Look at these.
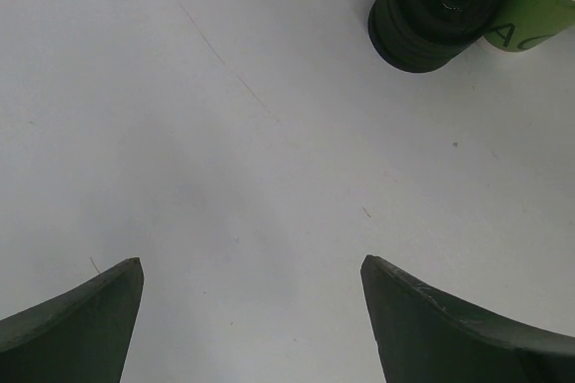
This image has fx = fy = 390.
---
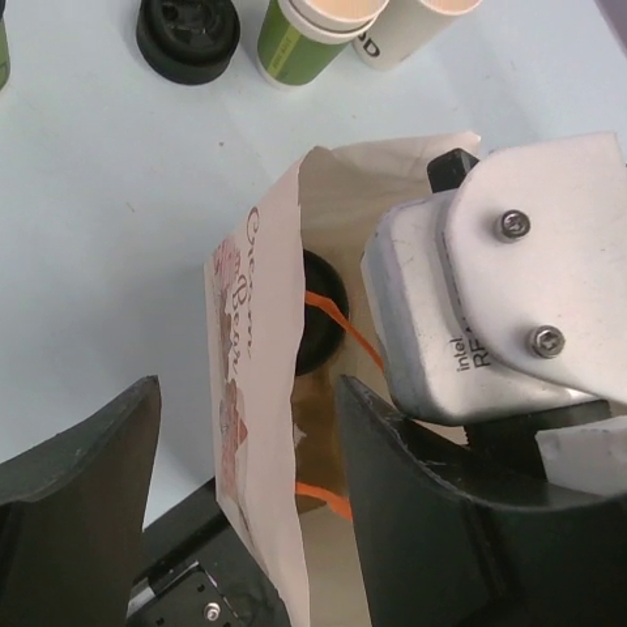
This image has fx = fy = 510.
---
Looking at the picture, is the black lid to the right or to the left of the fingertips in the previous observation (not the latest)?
right

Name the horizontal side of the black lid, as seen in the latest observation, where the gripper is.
right

